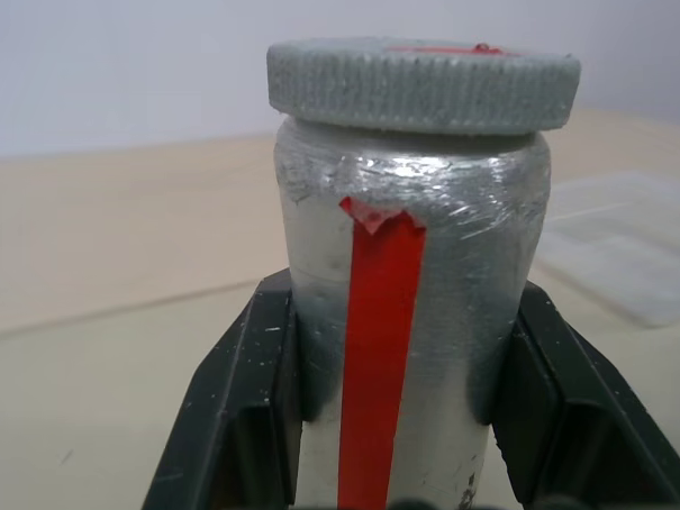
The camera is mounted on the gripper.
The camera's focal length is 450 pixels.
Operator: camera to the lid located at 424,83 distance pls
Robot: It's 54 millimeters away.
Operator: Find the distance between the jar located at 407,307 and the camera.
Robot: Roughly 62 millimeters from the viewpoint.
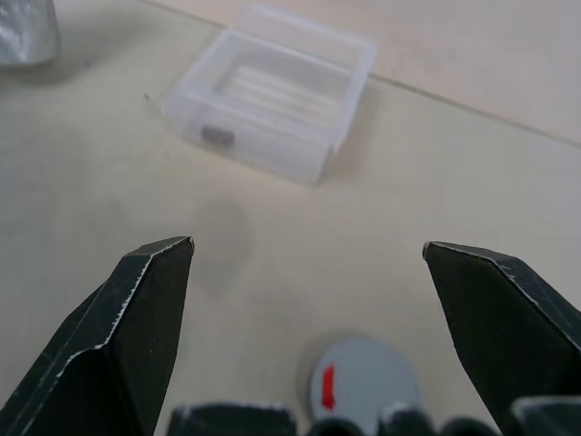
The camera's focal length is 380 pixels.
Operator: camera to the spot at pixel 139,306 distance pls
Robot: It's 66 millimeters away.
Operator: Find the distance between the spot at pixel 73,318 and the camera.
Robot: Roughly 62 millimeters from the viewpoint.
